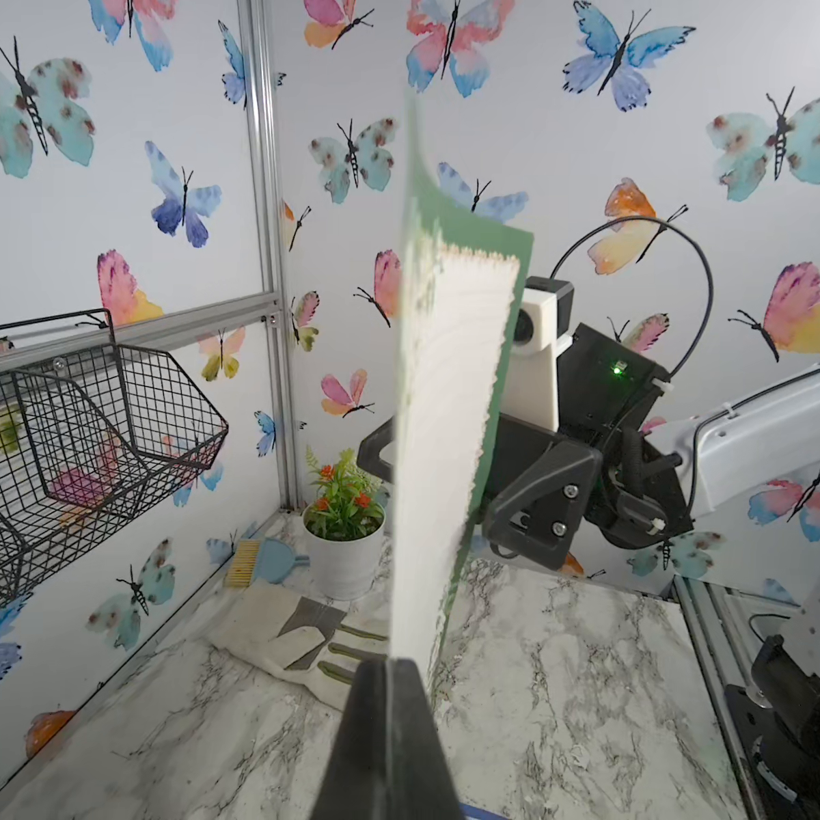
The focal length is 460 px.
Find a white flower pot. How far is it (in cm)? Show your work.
Location: (346, 562)
Opposite edges: (310, 563), (378, 561)
Span in pixels = √((378 − 310)² + (563 − 561)²) = 68 px
Actual span ≈ 10.4 cm
Distance = focal length × actual span ÷ span in pixels = 460 × 10.4 ÷ 68 = 70.4 cm
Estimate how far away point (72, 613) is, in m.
0.553
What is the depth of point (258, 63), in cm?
71.0
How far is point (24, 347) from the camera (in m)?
0.450
